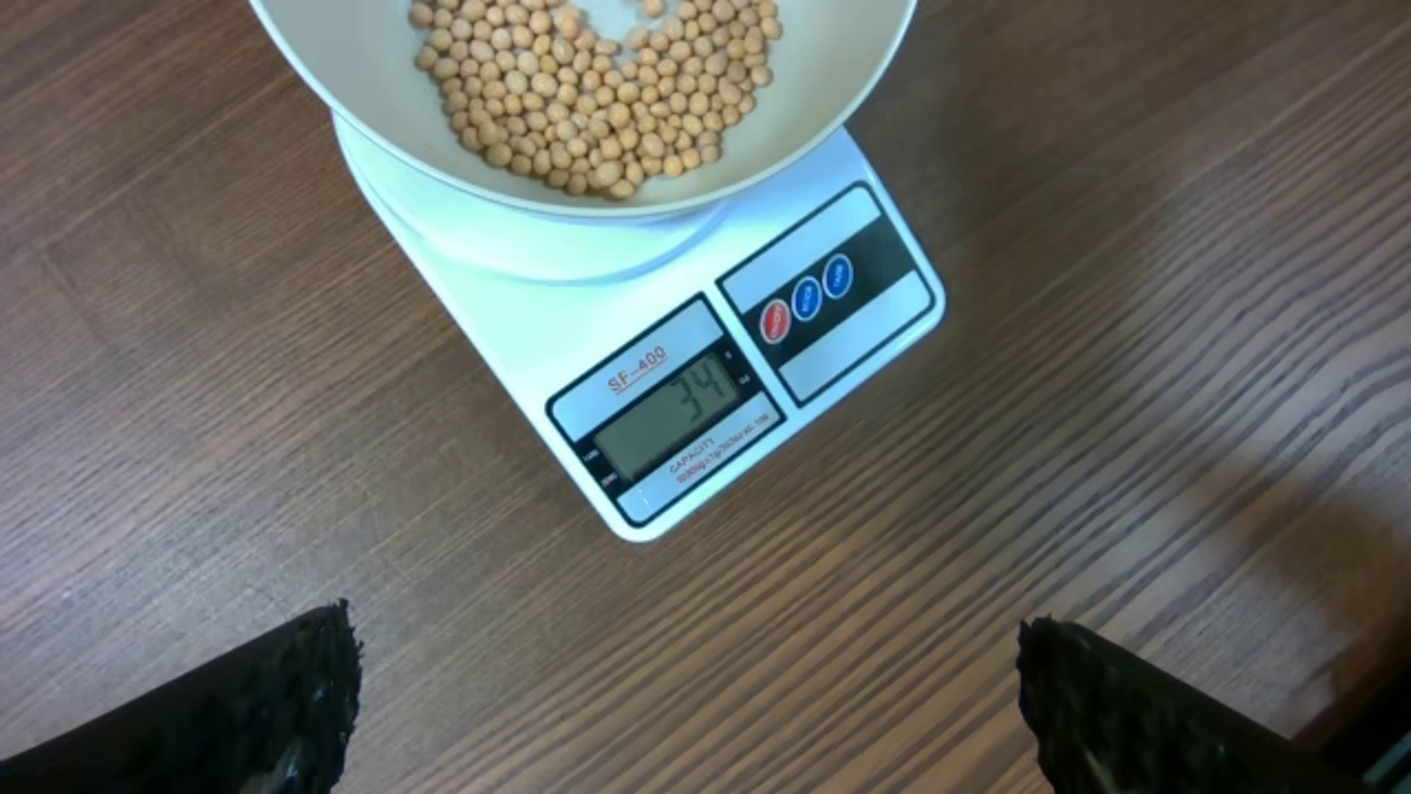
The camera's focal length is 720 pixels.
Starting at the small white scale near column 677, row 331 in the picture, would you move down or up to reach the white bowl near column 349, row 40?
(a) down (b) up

b

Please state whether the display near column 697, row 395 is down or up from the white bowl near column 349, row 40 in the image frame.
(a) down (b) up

a

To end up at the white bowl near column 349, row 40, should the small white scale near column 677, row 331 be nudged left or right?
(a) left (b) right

a

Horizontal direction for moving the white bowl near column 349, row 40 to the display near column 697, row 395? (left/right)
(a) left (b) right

b

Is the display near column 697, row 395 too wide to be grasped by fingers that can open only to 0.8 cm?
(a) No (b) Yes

b

